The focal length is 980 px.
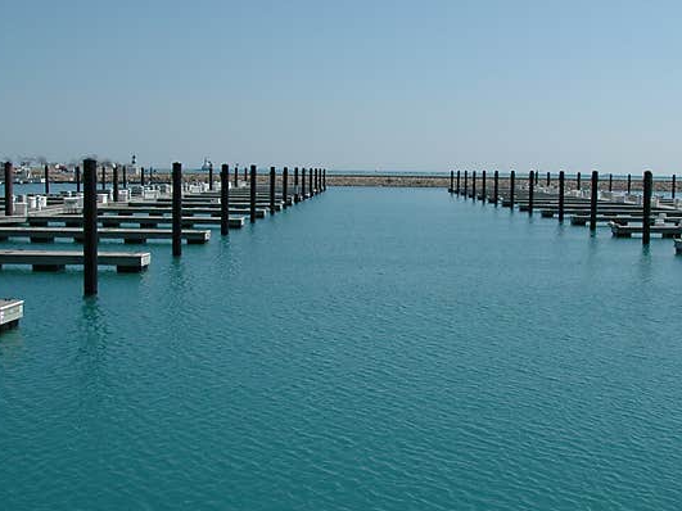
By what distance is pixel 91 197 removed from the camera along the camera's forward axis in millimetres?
23978

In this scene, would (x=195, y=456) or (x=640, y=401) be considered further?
(x=640, y=401)

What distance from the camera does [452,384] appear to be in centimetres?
1533

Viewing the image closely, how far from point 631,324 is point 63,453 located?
14.2m

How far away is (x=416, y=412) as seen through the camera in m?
13.6

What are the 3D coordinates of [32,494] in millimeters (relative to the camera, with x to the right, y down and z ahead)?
(-3234, 2518, 10400)

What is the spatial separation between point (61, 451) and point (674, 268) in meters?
26.8

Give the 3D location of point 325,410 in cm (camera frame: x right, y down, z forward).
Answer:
(-21, 216, 1368)

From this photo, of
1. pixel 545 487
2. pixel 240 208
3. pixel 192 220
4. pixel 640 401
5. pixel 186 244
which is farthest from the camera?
pixel 240 208

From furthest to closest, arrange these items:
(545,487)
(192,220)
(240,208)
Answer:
(240,208)
(192,220)
(545,487)

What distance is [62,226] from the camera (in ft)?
142

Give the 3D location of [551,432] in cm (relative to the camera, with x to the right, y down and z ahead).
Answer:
(276, 232, 1274)

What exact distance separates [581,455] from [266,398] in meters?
4.78

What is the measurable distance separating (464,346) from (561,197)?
4380cm

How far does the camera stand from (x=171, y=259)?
3378 cm

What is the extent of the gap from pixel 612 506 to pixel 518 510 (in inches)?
39.8

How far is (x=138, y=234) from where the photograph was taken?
3820 cm

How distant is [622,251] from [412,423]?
29.5 m

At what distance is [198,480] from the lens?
10.8 meters

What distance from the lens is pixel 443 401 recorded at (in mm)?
14248

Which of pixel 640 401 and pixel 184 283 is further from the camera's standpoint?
pixel 184 283

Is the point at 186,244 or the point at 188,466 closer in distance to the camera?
the point at 188,466

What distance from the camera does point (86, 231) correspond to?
24140mm
